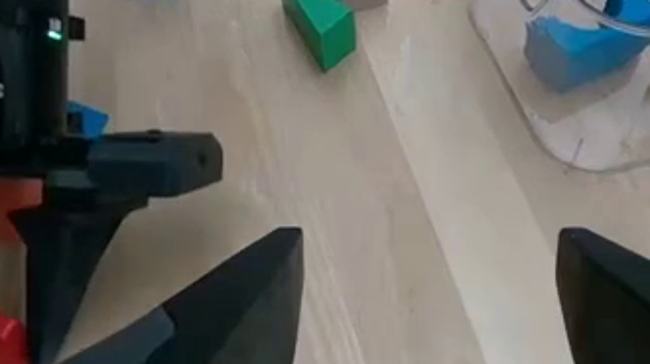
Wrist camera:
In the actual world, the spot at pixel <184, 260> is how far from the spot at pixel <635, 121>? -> That's roughly 0.232 m.
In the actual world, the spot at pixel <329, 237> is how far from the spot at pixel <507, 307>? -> That's roughly 0.084 m.
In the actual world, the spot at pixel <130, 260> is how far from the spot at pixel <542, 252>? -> That's roughly 0.186 m.
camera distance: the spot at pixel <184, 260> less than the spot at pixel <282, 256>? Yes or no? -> No
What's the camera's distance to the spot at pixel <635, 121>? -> That's 0.315 m.
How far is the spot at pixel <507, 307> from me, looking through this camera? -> Somewhere near 0.271 m.
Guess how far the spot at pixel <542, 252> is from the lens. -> Approximately 0.283 m.
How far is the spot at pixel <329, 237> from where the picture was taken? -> It's 0.298 m away.
